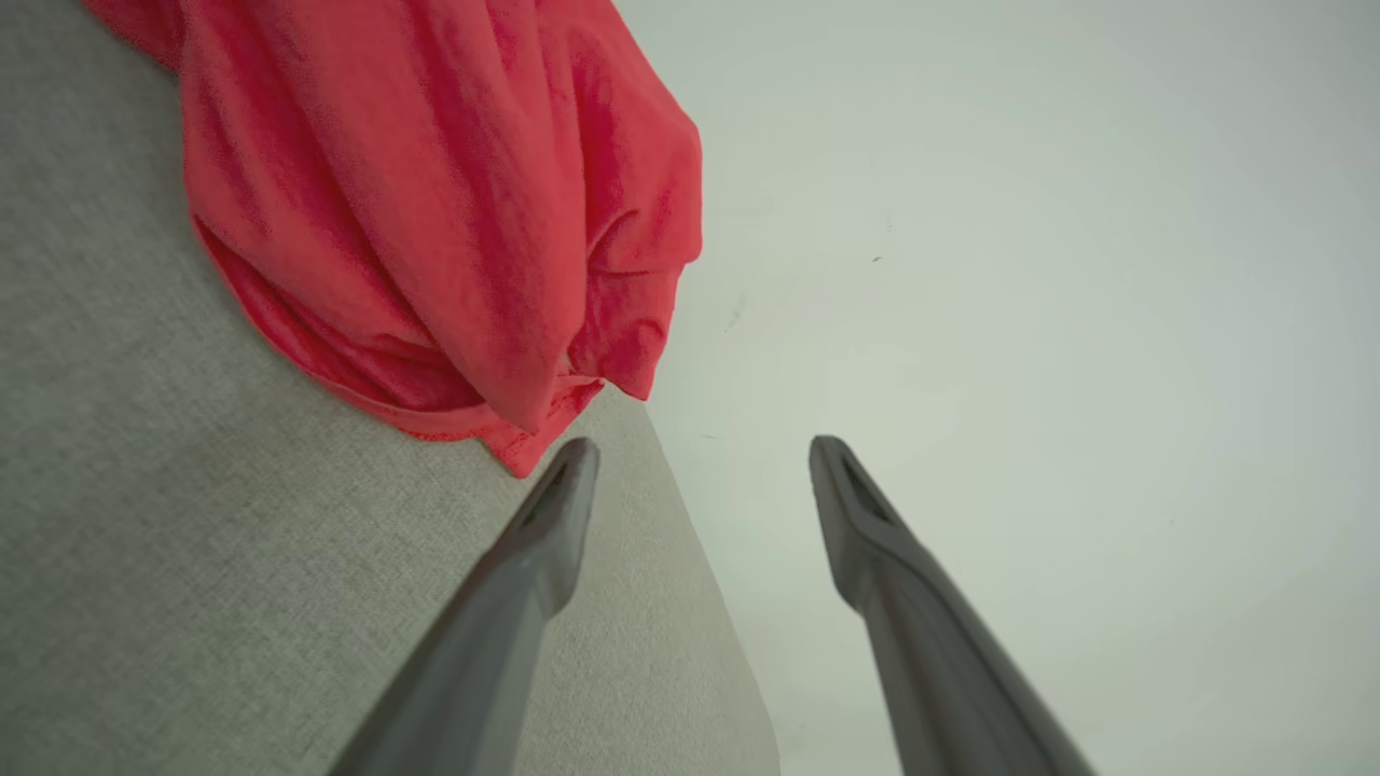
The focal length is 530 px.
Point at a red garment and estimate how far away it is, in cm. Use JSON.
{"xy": [443, 143], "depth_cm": 11.1}
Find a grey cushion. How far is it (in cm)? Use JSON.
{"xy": [246, 537], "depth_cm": 11.8}
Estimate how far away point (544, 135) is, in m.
0.118
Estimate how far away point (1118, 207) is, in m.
0.501
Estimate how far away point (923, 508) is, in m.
0.703
